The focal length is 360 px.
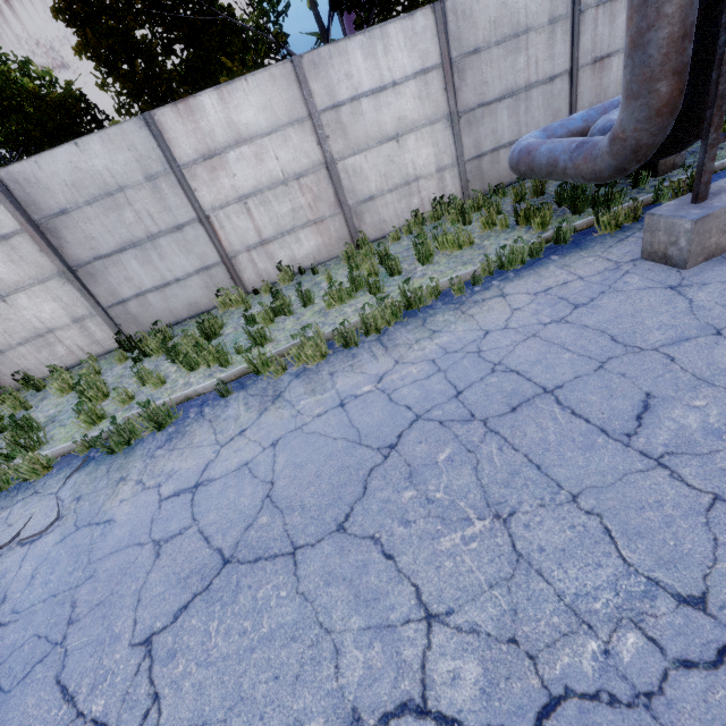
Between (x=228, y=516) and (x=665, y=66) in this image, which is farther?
(x=665, y=66)

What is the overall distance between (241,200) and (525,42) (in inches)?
265

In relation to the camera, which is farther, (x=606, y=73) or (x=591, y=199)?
(x=606, y=73)

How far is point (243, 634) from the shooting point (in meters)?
2.48

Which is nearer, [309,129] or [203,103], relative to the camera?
[203,103]

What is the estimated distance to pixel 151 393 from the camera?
5.98 metres

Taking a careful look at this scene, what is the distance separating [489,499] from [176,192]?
7879 mm

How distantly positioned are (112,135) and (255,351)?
191 inches

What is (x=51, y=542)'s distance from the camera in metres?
3.84

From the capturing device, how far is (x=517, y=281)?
5.12 m

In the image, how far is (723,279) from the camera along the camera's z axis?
381cm

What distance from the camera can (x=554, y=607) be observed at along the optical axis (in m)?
2.07

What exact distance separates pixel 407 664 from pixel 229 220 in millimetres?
8019

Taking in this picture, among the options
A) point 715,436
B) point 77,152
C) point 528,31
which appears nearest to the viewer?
point 715,436

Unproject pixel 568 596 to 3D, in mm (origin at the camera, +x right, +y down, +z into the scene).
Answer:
(1185, 1342, 2090)

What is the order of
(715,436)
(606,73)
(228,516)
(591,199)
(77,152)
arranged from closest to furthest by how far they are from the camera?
(715,436) < (228,516) < (591,199) < (77,152) < (606,73)

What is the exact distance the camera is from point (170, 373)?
20.9ft

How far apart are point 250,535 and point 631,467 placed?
3007 mm

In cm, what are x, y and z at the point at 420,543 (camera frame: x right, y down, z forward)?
(41, 130, 260)

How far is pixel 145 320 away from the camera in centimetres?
826

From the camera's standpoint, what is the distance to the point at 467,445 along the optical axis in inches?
124

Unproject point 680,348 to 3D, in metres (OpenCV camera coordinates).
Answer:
(2.85, -0.13, 3.26)

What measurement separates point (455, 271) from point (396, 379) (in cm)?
274
